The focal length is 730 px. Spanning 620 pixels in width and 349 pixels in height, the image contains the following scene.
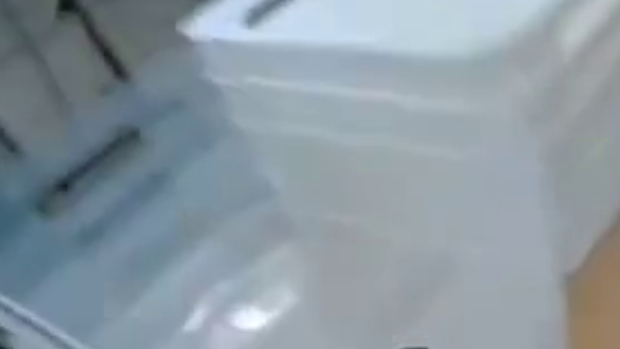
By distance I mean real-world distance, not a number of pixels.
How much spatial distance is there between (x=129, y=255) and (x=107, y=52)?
2.996m

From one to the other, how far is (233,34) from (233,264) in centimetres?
11.3

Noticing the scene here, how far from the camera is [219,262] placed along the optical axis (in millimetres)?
379

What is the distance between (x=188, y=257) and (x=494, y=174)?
6.39 inches

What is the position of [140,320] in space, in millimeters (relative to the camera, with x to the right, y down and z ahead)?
(-75, 68, 350)

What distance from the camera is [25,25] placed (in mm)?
4295

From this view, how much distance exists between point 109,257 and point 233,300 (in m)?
0.065

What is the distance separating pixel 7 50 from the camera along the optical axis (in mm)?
4198

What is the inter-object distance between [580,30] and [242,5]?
0.166 meters

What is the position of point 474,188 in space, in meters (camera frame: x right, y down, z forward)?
(0.067, 0.005, 0.293)

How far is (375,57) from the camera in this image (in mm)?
284

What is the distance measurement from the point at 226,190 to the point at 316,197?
0.148 feet

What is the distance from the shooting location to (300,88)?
331 millimetres

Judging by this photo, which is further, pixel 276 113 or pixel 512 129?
pixel 276 113

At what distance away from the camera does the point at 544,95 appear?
0.264 metres

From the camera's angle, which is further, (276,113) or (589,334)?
(276,113)

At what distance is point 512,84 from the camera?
248 millimetres

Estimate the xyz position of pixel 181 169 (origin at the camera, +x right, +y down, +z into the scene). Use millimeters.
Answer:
(-59, -1, 376)

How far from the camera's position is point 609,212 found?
33.2cm

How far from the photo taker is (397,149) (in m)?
0.313
